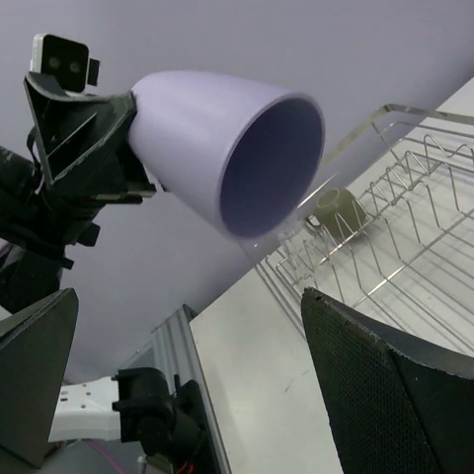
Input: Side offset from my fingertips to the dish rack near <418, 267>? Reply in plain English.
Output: Measured left/right from the fingertips, the dish rack near <418, 267> sits 28.8 centimetres to the right.
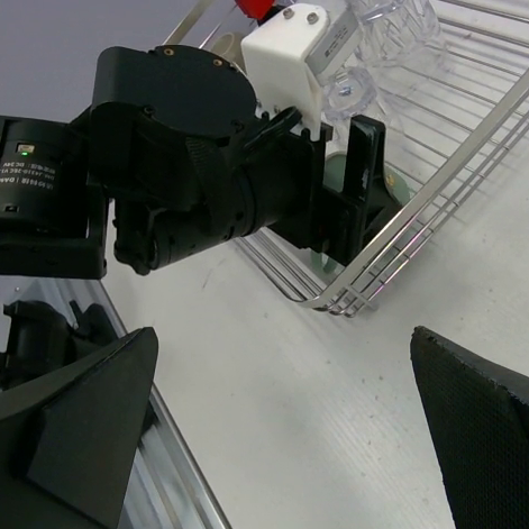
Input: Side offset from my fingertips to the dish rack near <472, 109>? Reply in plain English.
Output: Measured left/right from the fingertips, the dish rack near <472, 109> sits 17.3 centimetres to the right.
